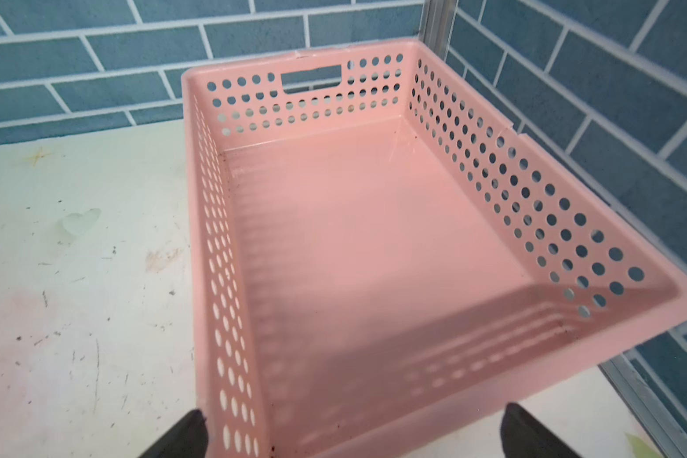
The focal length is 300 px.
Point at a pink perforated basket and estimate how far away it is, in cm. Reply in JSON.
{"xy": [416, 275], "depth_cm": 25.8}
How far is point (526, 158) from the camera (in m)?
0.237
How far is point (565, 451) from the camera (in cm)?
7.3
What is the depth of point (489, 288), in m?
0.254
